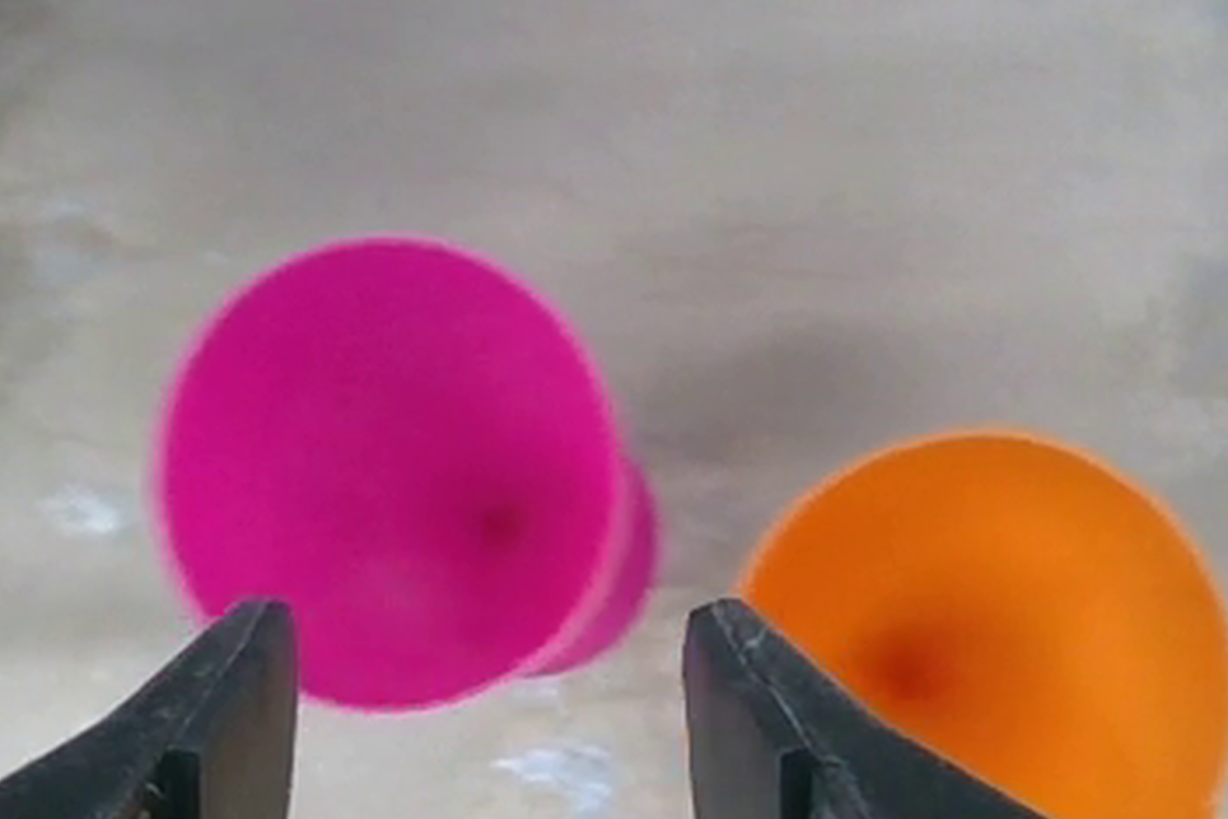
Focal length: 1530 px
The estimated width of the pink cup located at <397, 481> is 8 centimetres.
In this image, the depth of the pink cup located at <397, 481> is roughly 27 centimetres.
